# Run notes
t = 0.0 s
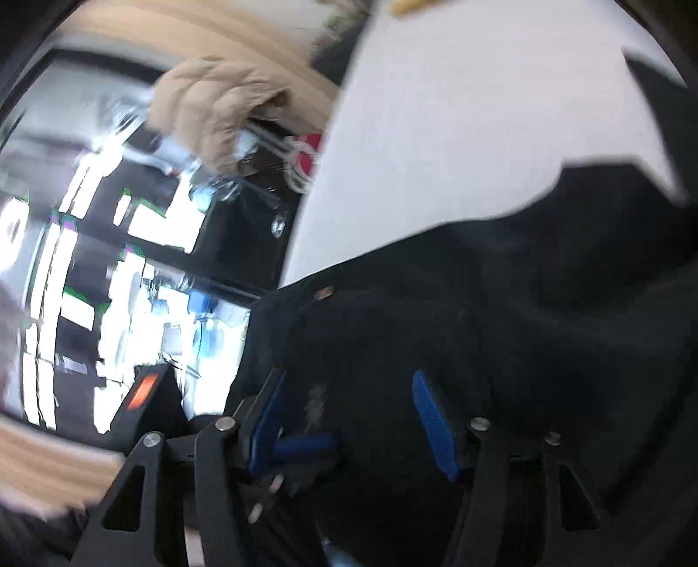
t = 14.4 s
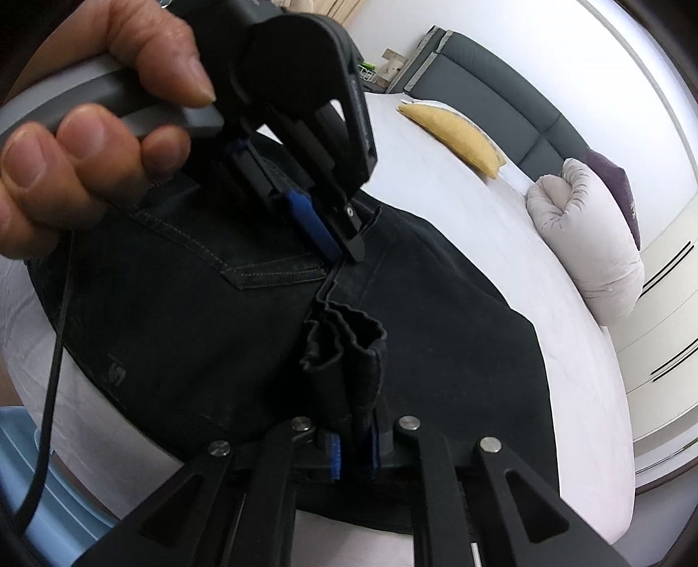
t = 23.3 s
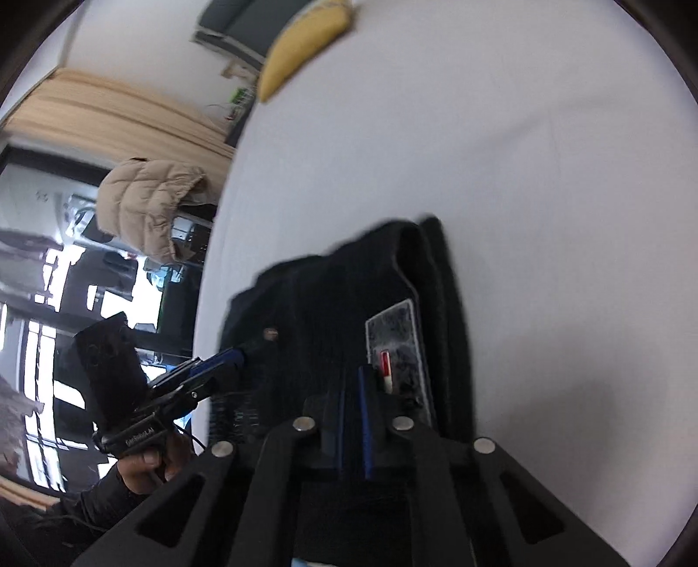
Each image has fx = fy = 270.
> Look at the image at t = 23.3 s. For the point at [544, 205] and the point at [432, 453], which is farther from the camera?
The point at [544, 205], I'd say.
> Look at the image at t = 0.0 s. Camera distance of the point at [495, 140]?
I'd say 18.2 cm.
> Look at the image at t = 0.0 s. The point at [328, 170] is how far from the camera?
Roughly 35.5 cm.
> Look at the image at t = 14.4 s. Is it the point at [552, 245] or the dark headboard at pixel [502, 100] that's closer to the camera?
The point at [552, 245], it seems.
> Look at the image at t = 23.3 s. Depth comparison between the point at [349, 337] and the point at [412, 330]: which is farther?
Probably the point at [349, 337].
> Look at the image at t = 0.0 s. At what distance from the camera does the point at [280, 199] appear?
Roughly 147.0 cm.
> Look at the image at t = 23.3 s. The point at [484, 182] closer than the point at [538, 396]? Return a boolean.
false
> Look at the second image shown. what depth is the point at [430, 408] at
Estimated at 15.7 cm.
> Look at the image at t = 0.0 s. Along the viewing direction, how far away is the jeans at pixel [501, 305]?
14.5 cm, roughly.
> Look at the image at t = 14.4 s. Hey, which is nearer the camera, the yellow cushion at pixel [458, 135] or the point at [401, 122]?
The point at [401, 122] is the nearer one.
